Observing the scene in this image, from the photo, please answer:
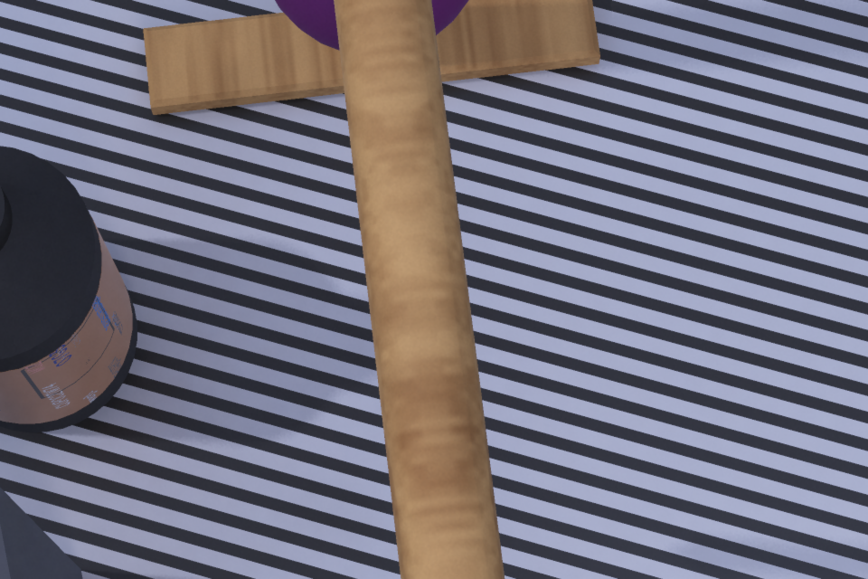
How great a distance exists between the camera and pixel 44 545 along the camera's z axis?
0.759 m

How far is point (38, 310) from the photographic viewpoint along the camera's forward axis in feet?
2.443

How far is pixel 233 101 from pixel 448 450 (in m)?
0.388

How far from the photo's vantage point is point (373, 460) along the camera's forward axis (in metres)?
0.850

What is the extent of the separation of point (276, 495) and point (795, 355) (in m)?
0.186

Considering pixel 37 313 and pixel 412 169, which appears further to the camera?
pixel 37 313

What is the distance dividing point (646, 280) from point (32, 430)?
219 millimetres

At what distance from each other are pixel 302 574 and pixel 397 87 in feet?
1.122

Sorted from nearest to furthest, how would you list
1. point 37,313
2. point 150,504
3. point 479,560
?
point 479,560 → point 37,313 → point 150,504

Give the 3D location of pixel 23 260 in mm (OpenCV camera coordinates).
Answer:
(-122, -9, 735)

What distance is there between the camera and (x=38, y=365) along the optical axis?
2.526 feet

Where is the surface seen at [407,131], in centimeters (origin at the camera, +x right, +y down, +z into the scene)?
(-0.6, -3.4, 52.7)

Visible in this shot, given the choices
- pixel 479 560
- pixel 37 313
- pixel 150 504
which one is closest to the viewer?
pixel 479 560

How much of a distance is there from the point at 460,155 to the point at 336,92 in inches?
1.95

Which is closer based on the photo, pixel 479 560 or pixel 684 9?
pixel 479 560

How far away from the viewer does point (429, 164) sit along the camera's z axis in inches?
20.75

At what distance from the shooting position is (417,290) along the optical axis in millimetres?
518

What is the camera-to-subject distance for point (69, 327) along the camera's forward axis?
2.490ft

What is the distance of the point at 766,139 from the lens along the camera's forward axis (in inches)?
34.59

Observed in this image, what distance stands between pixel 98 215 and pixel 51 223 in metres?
0.128

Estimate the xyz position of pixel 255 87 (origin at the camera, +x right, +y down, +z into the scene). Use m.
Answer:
(-0.063, -0.071, 0.872)

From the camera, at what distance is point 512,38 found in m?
0.876

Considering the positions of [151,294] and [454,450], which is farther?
[151,294]
